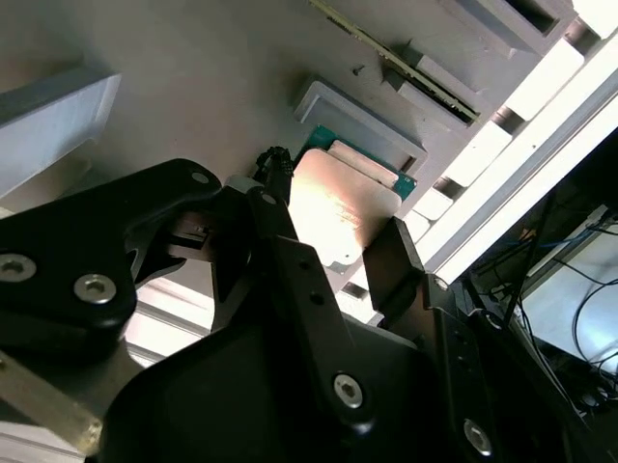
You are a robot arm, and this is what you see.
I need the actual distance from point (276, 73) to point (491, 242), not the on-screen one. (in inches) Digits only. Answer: 5.6
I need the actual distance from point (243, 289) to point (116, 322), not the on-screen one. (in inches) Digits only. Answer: 1.4
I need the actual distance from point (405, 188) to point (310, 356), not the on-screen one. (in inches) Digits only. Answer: 3.7
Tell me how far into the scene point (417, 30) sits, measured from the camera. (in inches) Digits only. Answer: 5.7
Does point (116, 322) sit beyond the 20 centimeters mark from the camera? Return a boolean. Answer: False
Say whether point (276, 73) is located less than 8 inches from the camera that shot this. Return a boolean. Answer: True
